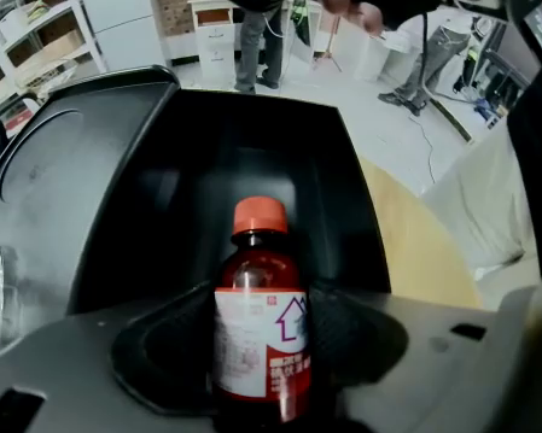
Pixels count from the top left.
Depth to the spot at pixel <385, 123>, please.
144.9 cm
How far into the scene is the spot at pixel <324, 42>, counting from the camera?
178.4 cm
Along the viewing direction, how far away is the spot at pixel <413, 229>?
15.9 cm
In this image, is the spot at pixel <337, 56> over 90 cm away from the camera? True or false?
true
